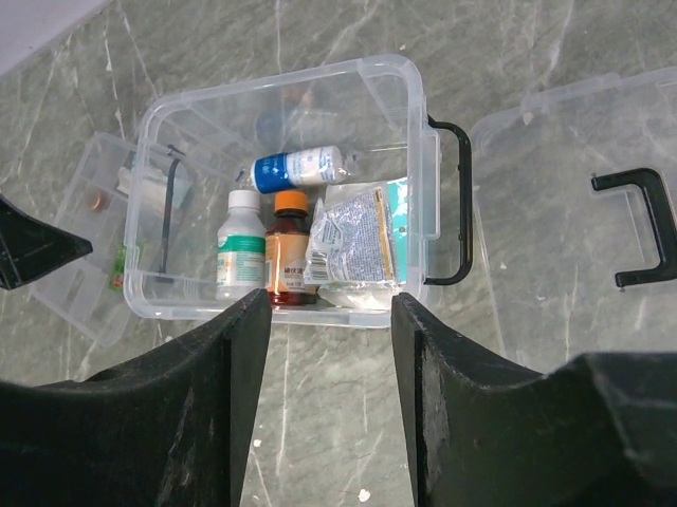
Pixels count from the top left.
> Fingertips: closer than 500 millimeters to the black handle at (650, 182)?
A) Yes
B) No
A
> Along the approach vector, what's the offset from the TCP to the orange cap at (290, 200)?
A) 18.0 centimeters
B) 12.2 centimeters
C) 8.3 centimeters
A
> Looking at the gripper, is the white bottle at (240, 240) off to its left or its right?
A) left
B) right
A
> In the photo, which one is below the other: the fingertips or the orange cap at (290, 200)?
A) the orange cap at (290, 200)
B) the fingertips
B
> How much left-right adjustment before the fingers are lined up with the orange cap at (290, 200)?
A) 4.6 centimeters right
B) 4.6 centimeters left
B
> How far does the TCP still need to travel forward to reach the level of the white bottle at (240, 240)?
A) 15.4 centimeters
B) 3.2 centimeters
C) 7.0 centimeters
A
